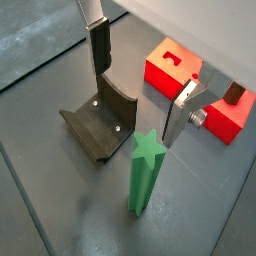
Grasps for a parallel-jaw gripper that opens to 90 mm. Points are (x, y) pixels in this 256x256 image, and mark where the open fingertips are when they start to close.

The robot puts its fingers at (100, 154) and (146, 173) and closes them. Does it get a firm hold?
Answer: No

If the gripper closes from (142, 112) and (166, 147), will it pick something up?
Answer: No

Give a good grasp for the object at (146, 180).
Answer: [[121, 158], [168, 176]]

